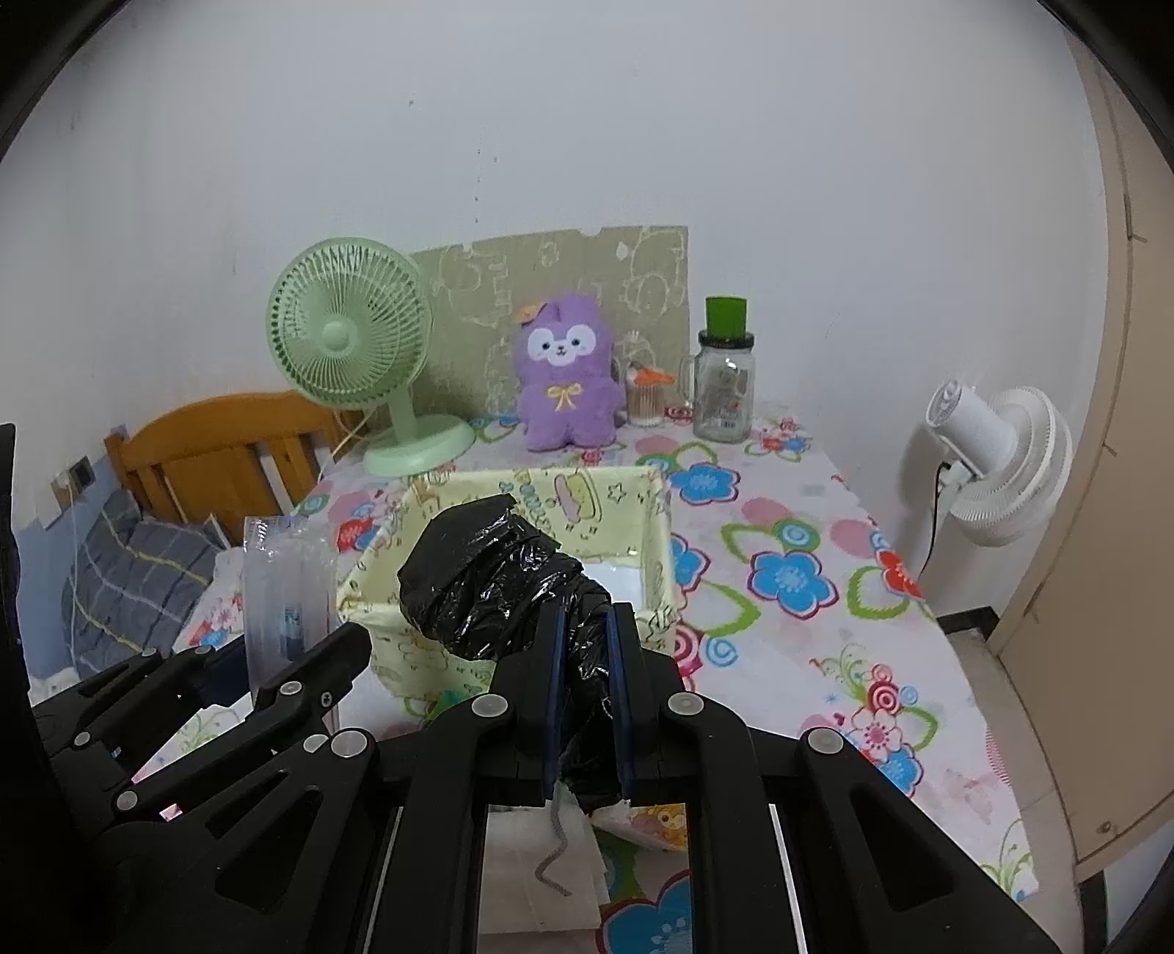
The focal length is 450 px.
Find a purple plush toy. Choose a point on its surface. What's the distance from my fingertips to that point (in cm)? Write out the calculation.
Where the fingertips would meet: pixel (587, 627), depth ≈ 12.9 cm
Purple plush toy: pixel (569, 402), depth ≈ 55.9 cm
Ahead = object depth − fingertip depth = 55.9 − 12.9 = 43.0 cm
Right of the fingertips ≈ -1.9 cm
Down from the fingertips ≈ -16.3 cm
Total distance = √(ahead² + right² + down²) = √(43.0² + (-1.9)² + (-16.3)²) = 46.0 cm
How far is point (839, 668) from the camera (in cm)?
27.1
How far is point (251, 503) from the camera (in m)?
0.811
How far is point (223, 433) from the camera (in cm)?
71.3
